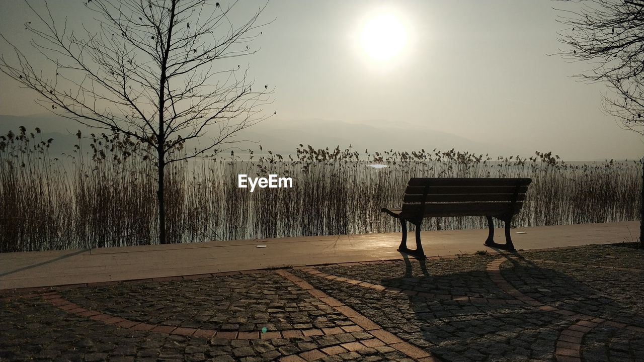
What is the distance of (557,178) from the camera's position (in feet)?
30.9

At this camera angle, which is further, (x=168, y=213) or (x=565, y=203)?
(x=565, y=203)

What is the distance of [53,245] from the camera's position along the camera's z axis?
590 centimetres

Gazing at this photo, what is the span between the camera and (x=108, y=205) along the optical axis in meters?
6.02

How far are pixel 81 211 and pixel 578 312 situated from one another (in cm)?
555

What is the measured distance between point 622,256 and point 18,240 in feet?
21.9

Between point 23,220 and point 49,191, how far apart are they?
1.54 ft

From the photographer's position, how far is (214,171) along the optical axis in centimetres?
730

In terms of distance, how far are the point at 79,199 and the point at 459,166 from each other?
668 cm

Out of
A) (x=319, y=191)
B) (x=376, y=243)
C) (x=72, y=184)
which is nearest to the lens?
(x=376, y=243)

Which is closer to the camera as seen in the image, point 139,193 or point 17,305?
point 17,305

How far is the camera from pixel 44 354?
207cm

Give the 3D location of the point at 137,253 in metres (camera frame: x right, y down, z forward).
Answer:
(-1.66, 0.65, 4.27)

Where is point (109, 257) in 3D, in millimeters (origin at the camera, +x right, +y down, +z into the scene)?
(-1820, 654, 4082)

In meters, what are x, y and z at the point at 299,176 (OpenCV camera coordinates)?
(-0.35, -0.07, 7.41)

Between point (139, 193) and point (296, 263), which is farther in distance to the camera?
point (139, 193)

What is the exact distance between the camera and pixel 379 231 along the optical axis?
7.54m

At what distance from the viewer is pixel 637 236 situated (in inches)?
234

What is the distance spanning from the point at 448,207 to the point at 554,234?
2129 millimetres

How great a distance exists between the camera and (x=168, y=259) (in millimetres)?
4066

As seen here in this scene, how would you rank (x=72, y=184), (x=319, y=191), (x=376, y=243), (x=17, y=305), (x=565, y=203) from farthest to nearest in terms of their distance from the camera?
1. (x=565, y=203)
2. (x=319, y=191)
3. (x=72, y=184)
4. (x=376, y=243)
5. (x=17, y=305)

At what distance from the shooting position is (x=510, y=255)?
454 cm

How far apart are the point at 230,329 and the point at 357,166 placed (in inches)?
234
